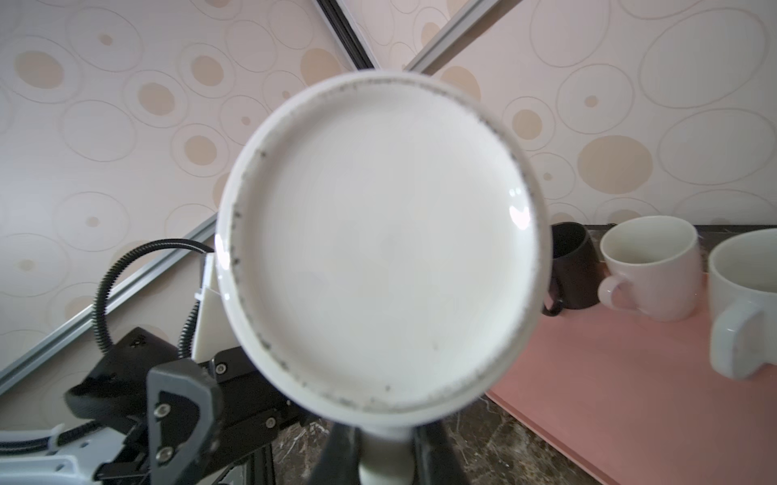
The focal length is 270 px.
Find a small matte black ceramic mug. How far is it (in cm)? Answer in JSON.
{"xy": [576, 273], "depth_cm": 37.6}
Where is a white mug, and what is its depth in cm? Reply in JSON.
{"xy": [648, 246], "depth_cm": 32.8}
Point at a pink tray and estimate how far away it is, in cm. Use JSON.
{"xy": [613, 386], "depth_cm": 30.9}
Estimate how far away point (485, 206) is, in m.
0.064
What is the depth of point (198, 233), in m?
0.568
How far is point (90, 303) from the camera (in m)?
0.510
